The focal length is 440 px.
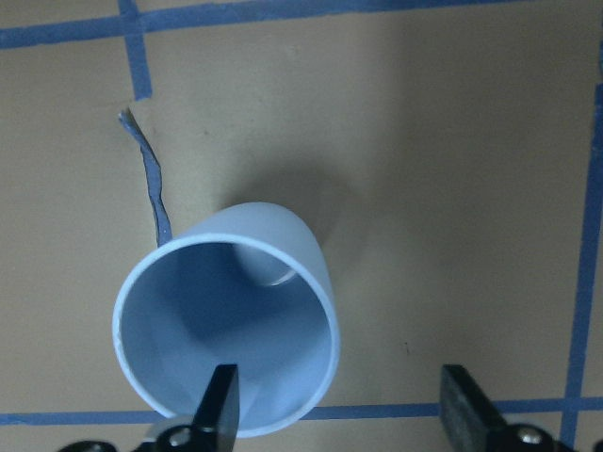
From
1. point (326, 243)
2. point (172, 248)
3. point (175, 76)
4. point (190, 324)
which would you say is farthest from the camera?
point (326, 243)

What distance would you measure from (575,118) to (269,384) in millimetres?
201

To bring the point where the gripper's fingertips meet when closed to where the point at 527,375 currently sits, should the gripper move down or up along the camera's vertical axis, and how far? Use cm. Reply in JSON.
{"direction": "down", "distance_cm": 3.3}

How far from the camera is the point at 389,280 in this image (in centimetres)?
25.4

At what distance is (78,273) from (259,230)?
0.151m

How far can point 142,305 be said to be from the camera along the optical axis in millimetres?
171

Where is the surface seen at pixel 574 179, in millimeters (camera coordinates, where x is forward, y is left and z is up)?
(233, -144, 26)

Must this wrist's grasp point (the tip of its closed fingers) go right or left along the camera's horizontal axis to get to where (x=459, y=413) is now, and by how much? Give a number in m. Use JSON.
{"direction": "right", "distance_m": 0.035}

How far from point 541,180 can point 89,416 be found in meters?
0.315

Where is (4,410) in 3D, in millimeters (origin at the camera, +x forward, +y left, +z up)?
(292, 202, -123)

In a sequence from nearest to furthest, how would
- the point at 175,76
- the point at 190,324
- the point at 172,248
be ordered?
the point at 172,248 < the point at 190,324 < the point at 175,76

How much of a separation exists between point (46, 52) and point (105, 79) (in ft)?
0.107

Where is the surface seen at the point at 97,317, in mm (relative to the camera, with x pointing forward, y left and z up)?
(269, 127, -56)

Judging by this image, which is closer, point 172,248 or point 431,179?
point 172,248

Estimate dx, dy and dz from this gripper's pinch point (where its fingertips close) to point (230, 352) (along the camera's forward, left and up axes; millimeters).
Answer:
(50, 48, -3)

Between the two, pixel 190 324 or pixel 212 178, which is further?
pixel 212 178

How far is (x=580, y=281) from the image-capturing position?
24.9 cm

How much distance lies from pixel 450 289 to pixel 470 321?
25mm

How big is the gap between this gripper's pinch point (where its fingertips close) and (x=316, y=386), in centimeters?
0.8

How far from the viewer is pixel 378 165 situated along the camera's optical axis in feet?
0.772

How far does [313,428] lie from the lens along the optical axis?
0.286 meters

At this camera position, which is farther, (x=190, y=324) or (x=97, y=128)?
(x=97, y=128)

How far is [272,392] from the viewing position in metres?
0.181

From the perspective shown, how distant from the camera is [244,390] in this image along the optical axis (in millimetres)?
186

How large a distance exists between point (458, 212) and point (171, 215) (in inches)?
6.33

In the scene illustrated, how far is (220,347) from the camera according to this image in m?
0.210

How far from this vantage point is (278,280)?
0.257 meters
